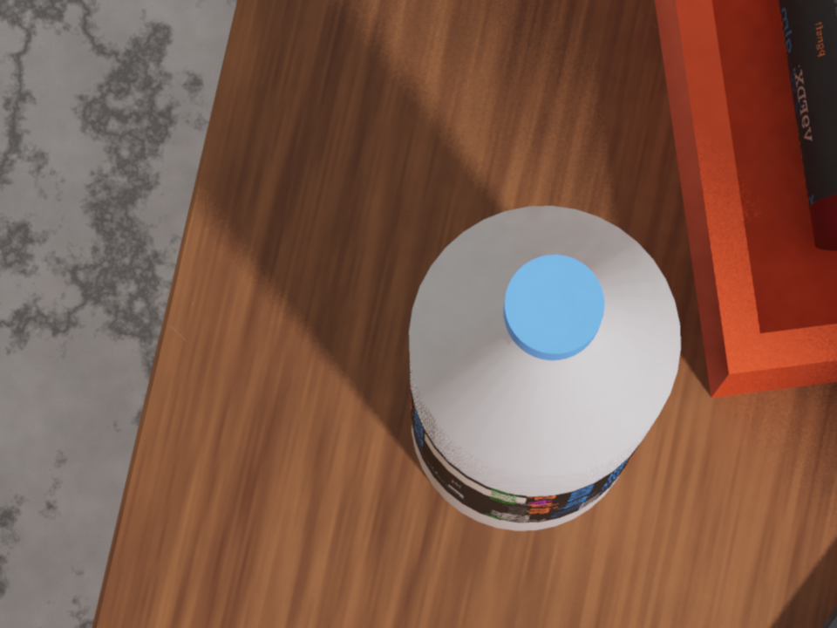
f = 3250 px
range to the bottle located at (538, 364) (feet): 3.3
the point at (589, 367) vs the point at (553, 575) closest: point at (589, 367)
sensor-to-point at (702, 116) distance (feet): 4.0
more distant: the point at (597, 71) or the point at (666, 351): point at (597, 71)
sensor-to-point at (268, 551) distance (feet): 4.2
